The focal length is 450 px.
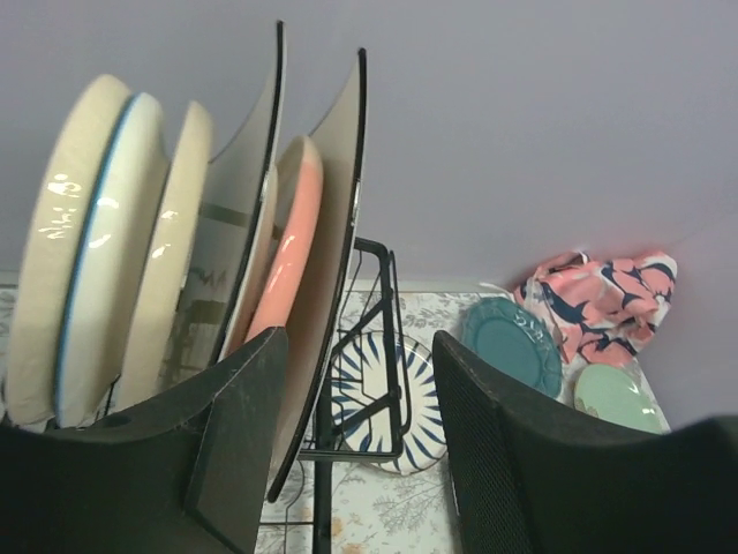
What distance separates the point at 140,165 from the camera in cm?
20.4

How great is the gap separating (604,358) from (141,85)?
851 mm

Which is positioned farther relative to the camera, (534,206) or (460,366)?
(534,206)

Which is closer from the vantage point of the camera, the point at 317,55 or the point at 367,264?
the point at 317,55

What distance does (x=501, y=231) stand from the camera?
71.3cm

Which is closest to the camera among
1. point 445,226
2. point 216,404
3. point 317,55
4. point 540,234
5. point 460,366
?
point 216,404

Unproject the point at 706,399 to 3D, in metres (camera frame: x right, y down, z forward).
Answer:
(0.646, 0.221, 0.833)

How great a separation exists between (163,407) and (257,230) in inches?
4.78

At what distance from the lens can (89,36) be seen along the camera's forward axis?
1.099ft

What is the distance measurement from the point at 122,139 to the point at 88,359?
0.323 ft

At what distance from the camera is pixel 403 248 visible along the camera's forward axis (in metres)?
0.69

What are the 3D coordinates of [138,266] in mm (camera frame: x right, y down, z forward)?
(-103, -7, 209)

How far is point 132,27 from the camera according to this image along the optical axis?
0.34 m

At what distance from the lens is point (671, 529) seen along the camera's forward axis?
0.122 feet

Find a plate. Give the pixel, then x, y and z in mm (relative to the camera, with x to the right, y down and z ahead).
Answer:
[341, 208], at (-8, -33, 209)

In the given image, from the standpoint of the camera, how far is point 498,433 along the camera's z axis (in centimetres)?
7.5

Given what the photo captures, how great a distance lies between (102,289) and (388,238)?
0.49 meters

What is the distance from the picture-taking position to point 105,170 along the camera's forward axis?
192mm
